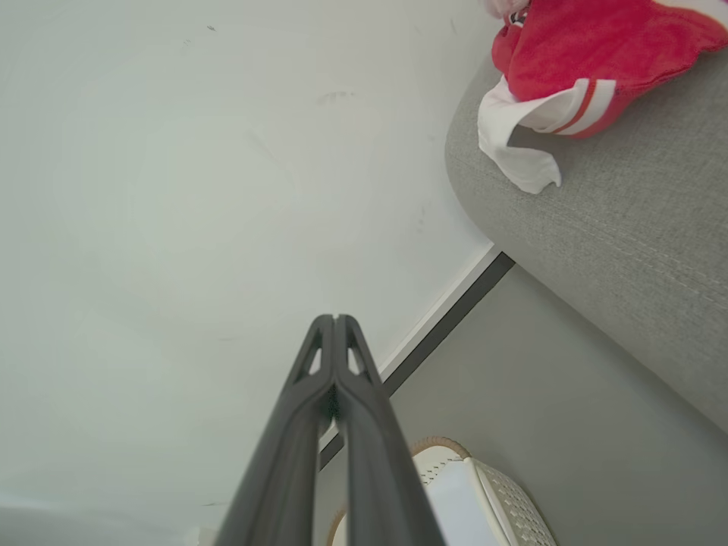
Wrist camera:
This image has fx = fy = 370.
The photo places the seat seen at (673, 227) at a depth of 18 centimetres.
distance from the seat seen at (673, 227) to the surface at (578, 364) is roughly 40 centimetres
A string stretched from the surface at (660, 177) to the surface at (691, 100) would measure 4 centimetres.
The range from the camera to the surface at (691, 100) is 18 centimetres.
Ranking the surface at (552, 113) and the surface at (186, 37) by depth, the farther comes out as the surface at (186, 37).
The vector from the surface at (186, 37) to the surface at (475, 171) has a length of 38 centimetres.
